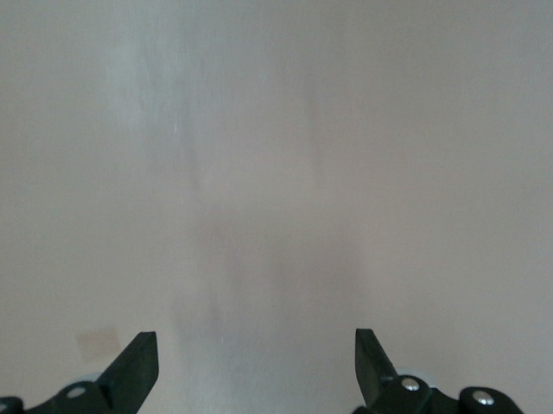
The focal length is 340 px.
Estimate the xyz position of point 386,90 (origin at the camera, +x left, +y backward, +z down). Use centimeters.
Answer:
(-8.8, -27.4, -9.9)

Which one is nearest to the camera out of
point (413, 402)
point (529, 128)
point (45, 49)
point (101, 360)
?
point (413, 402)

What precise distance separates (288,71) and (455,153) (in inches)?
6.26

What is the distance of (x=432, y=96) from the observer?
28.0cm

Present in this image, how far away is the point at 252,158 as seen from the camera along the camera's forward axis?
262mm

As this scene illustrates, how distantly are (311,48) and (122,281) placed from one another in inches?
9.19

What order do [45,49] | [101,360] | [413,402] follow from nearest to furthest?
[413,402] → [45,49] → [101,360]

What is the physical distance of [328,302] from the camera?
0.28 meters

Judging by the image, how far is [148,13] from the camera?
24.3 centimetres

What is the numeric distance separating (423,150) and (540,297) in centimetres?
18.3

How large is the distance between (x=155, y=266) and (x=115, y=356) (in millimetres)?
78

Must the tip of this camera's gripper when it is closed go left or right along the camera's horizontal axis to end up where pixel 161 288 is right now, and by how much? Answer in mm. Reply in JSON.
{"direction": "left", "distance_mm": 82}

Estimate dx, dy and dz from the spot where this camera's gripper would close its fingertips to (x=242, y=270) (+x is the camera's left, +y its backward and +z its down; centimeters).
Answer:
(1.9, -10.4, -1.4)

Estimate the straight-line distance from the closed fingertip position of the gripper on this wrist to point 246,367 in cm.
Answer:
13.1

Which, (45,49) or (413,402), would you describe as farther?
(45,49)

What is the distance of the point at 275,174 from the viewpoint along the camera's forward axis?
26.6 centimetres

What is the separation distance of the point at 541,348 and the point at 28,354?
17.40 inches

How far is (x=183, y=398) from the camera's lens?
0.883 ft

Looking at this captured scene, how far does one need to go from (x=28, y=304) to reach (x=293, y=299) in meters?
0.20

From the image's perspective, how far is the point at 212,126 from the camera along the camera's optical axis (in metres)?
0.26

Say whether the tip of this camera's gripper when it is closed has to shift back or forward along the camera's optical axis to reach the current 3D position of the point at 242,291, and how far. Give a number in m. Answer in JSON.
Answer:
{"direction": "forward", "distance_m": 0.105}

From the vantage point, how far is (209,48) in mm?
251

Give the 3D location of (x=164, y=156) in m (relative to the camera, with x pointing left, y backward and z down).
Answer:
(0.087, -0.253, -0.041)

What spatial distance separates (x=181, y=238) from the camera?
25.9 centimetres

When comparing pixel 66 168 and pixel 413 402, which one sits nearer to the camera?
pixel 413 402

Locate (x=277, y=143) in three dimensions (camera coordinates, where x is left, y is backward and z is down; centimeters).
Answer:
(0.1, -26.4, -5.3)
